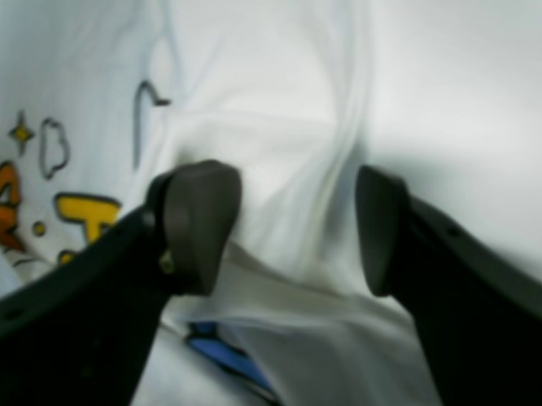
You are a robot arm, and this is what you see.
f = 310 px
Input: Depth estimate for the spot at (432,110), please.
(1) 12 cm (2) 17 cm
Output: 1
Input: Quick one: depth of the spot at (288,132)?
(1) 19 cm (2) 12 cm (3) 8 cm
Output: 2
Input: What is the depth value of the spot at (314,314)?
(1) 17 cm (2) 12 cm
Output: 2
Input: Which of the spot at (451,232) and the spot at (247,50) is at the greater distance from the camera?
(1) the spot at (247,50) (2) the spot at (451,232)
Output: 1
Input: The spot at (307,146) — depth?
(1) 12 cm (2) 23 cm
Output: 1
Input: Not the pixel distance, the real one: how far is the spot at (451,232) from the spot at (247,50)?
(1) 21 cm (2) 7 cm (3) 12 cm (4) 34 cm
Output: 3
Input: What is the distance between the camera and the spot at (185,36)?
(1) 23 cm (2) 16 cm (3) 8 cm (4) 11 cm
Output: 2
